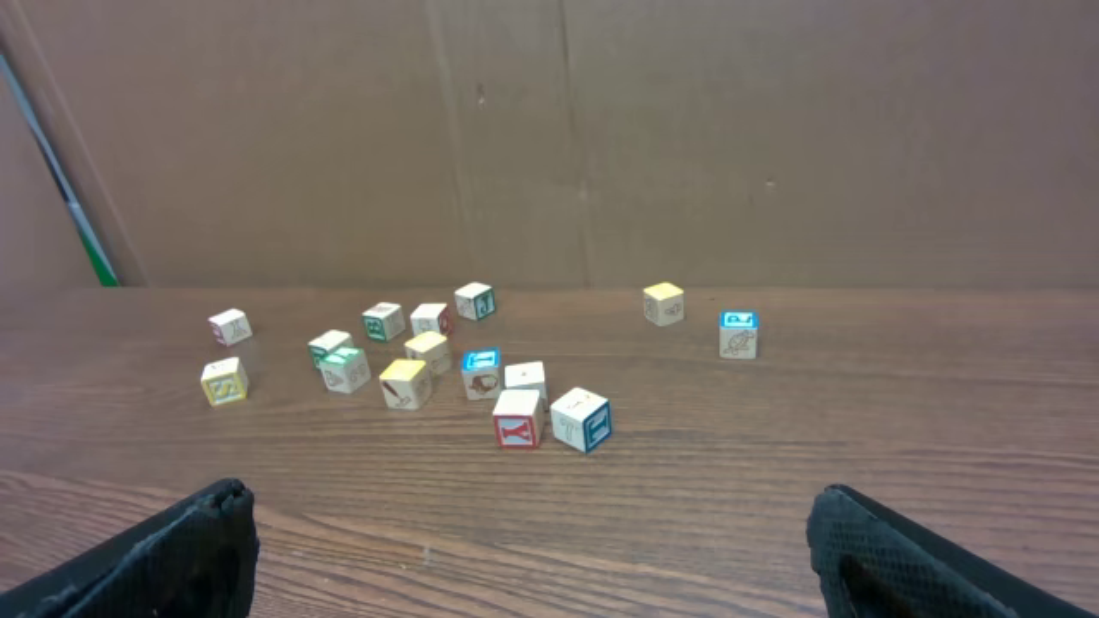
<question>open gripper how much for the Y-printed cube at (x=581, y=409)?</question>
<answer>About 1.8 in.</answer>
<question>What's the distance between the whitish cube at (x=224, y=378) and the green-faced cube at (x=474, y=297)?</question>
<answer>Looks like 9.8 in.</answer>
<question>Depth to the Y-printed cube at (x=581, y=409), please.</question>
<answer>That's 15.1 in.</answer>
